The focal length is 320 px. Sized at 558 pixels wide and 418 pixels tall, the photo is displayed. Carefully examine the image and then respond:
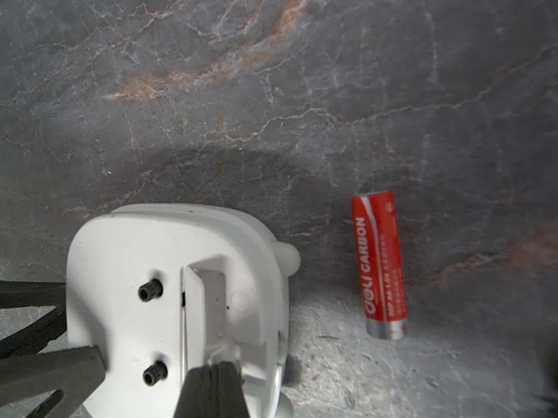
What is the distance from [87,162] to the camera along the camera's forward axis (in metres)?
0.16

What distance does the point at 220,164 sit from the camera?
140mm

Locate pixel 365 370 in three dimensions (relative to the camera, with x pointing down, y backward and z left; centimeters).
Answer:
(5.9, -13.4, -3.2)

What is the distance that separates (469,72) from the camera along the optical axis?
0.393ft

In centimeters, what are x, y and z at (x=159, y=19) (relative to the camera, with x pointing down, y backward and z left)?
(-8.4, -14.1, 5.7)

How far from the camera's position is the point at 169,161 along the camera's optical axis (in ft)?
0.48

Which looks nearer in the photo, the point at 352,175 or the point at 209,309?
the point at 209,309

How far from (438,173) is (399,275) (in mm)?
35

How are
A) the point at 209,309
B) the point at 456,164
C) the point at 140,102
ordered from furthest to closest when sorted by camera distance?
the point at 140,102
the point at 456,164
the point at 209,309

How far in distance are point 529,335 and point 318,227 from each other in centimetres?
7.2

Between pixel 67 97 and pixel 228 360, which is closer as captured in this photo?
pixel 228 360

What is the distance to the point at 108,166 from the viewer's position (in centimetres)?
15.4

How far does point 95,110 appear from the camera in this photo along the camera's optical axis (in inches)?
6.01

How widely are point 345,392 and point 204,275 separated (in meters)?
0.08

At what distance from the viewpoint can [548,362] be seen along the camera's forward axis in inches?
4.80

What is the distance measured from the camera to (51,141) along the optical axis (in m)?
0.16

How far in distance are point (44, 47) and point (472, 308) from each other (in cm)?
23.4

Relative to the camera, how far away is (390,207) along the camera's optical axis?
0.12m

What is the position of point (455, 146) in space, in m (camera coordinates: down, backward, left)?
(-0.019, -0.122, -0.057)

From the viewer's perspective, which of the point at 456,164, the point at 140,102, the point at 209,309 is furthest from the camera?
the point at 140,102

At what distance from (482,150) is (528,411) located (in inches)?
3.22

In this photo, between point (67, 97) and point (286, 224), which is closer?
point (286, 224)
